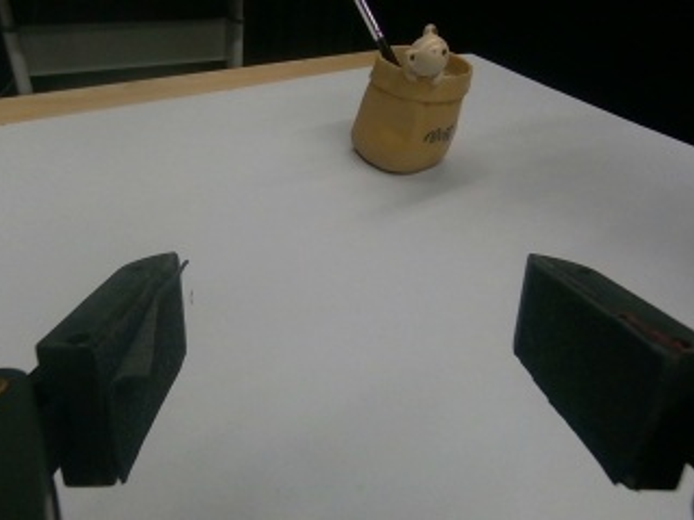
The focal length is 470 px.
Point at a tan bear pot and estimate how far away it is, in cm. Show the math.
Position in the image: (406, 122)
Opposite edges: (366, 94), (456, 124)
Span in the image = √((456 - 366)² + (124 - 94)²) = 95 px
Physical span ≈ 7.5 cm
Depth = focal length × physical span / span in the image = 470 × 7.5 / 95 = 37.1 cm
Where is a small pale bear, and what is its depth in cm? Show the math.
Position in the image: (428, 53)
Opposite edges: (406, 50), (447, 56)
Span in the image = √((447 - 406)² + (56 - 50)²) = 41 px
Physical span ≈ 2.8 cm
Depth = focal length × physical span / span in the image = 470 × 2.8 / 41 = 32.1 cm
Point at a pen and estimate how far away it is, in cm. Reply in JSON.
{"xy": [378, 35], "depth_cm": 35.0}
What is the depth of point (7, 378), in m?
0.064
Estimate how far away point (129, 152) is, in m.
0.352
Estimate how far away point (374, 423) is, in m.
0.206
